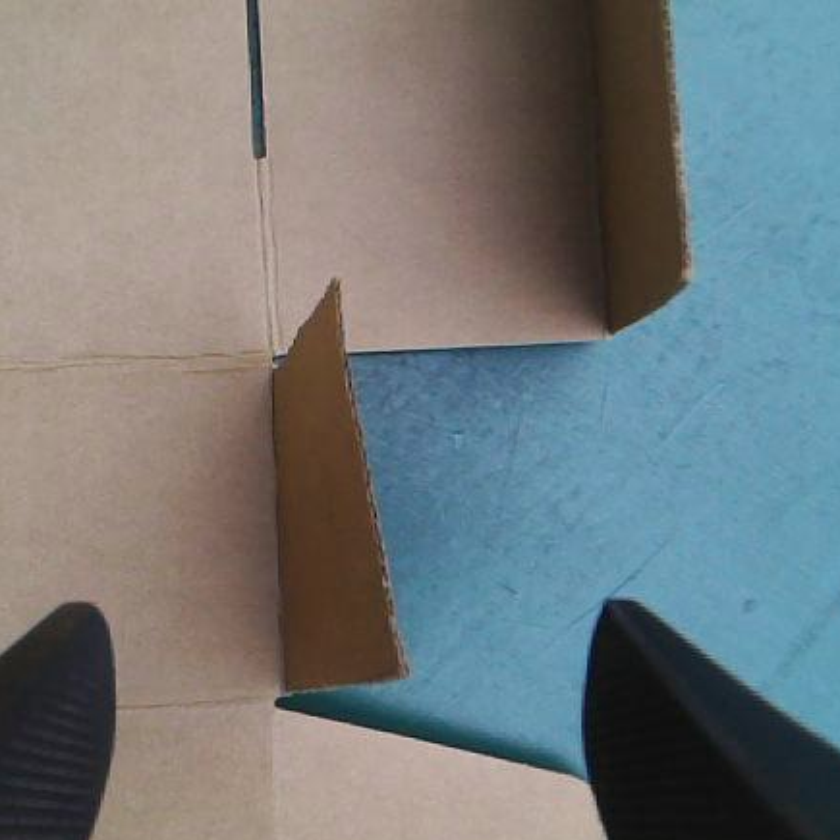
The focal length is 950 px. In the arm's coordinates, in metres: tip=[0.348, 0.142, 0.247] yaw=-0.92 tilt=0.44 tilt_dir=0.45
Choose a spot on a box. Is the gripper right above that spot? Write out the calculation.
Box: pixel (16, 269)
Where the gripper would land: (289, 568)
Error right in the picture ≈ -0.081 m
Error up in the picture ≈ 0.084 m
Picture right, in the arm's axes = (cos(yaw), sin(yaw)) = (cos(-0.92), sin(-0.92)) = (0.606, -0.796)
Picture up, in the arm's axes = (-sin(yaw), cos(yaw)) = (0.796, 0.606)
Move = error right × picture right + error up × picture up = -0.081 × (0.606, -0.796) + 0.084 × (0.796, 0.606) = (0.018, 0.115) m
New position = tip + move = (0.348, 0.142) + (0.018, 0.115) = (0.366, 0.257) m
Length of the move = √(0.018² + 0.115²) = 0.116 m
Lined up (within 0.02 m)? 0.116 ≥ 0.02, so no
